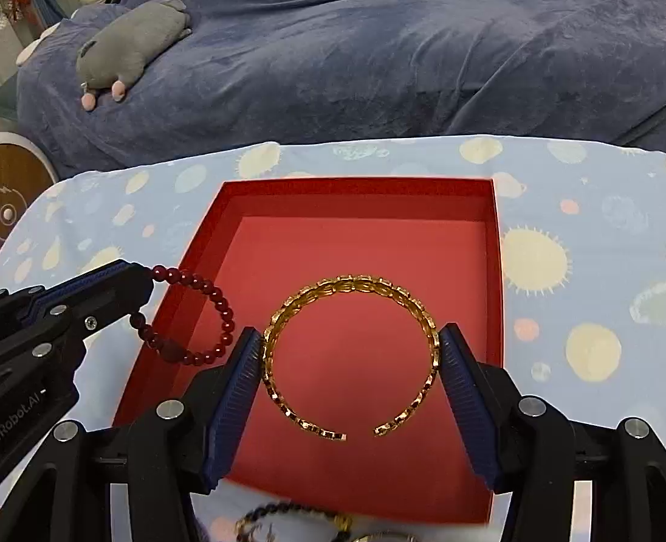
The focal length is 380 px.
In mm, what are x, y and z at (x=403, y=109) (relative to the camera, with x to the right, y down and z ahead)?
(149, -344, 746)

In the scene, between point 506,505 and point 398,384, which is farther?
point 398,384

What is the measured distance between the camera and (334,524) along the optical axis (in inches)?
7.92

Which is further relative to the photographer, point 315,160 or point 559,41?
point 559,41

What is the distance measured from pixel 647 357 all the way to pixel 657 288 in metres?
0.07

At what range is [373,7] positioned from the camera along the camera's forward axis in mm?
776

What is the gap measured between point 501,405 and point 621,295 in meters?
0.25

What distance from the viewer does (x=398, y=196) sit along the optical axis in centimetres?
30.6

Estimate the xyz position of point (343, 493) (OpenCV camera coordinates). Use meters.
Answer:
(0.005, 0.143, 0.212)

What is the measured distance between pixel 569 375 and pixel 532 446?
0.20 metres

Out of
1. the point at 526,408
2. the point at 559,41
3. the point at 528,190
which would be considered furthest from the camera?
the point at 559,41

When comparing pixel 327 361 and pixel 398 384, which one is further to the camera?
pixel 327 361

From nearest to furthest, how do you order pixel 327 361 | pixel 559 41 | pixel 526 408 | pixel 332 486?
pixel 526 408, pixel 332 486, pixel 327 361, pixel 559 41

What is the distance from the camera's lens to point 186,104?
2.697 feet

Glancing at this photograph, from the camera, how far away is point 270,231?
35.4 cm

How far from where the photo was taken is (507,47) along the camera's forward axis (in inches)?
24.14

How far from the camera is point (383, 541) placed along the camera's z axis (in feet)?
0.62

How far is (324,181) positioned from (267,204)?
0.225 feet

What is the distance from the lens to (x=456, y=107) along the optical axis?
0.72 m

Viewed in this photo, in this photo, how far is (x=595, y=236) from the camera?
0.27 meters

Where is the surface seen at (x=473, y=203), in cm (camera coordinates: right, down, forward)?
(11.5, -5.4, 29.1)

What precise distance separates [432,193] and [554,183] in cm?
13.8

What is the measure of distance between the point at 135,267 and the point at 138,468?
0.10 meters
